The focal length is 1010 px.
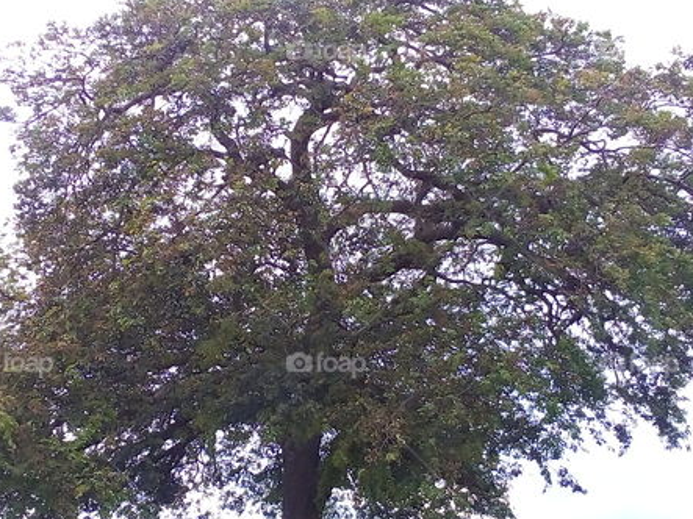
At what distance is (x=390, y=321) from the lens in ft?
45.6

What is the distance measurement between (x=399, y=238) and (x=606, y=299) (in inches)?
115

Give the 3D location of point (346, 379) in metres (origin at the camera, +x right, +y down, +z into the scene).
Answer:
(0.00, 1.63, 13.76)

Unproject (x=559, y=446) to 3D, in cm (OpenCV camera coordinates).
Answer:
(331, 292, 1585)

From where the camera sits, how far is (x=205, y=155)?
14875mm

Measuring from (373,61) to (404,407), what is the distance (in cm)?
531

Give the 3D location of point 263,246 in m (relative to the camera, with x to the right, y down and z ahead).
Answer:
(-1.15, -0.18, 13.96)

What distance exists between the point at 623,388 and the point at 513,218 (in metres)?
3.62

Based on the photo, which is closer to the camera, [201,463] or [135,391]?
[135,391]

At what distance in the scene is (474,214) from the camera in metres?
13.8

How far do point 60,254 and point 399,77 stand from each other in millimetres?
5660

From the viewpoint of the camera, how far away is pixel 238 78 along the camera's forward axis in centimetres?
1480

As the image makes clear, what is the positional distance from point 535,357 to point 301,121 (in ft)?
16.8

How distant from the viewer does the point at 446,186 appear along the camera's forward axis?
1484cm

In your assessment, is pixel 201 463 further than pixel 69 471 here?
Yes

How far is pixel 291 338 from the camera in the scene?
13659 mm

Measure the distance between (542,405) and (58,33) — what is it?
9642 mm

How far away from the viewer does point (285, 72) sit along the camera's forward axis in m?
15.3

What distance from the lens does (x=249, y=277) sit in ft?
46.0

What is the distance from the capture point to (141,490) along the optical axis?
16.2m

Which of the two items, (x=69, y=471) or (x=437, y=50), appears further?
(x=437, y=50)
